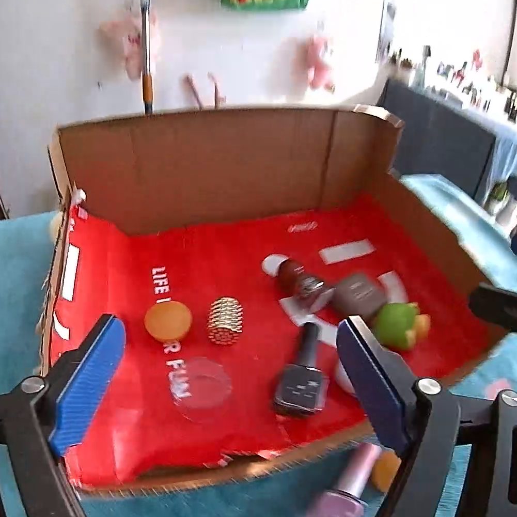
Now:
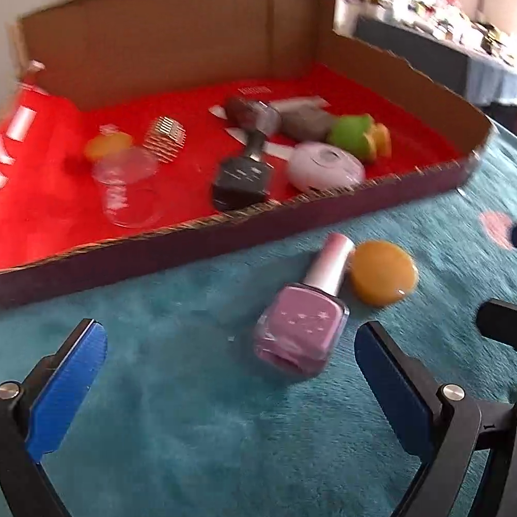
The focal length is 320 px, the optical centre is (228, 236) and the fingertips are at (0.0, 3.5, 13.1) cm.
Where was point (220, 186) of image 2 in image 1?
[282, 403]
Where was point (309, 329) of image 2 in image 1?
out of view
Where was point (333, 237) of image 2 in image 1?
[364, 445]
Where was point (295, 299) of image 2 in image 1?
[329, 503]
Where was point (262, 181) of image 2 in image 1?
[318, 395]
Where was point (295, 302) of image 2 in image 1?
[329, 505]
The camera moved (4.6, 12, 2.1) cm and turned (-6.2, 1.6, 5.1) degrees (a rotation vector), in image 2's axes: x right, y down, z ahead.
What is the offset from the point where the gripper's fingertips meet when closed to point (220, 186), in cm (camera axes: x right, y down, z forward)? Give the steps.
Match in image 1: (282, 403)
Lens distortion: too large to triangulate
Estimated depth ≈ 18.9 cm
Right of the camera = (x − centre x) × depth ÷ focal length = (220 − 228) × 18.9 ÷ 320 = -0.5 cm
Down from the camera = (y − centre y) × depth ÷ focal length = (186 − 236) × 18.9 ÷ 320 = -3.0 cm
From the fingertips = (right, down, depth) − fingertips = (-0.5, -3.0, 18.9) − (0.0, 3.5, 13.1) = (-0.5, -6.5, 5.8) cm
Between the fingers? no
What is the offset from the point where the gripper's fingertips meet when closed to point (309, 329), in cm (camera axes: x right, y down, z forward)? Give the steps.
Match in image 1: out of view, so can't triangulate
Estimated depth ≈ 13.1 cm
Right of the camera ≈ 3.5 cm
Down from the camera ≈ 4.0 cm
From the fingertips = (right, down, depth) − fingertips = (3.5, 4.0, 13.1) − (0.0, 3.5, 13.1) = (3.5, 0.5, 0.0) cm
Between the fingers? maybe
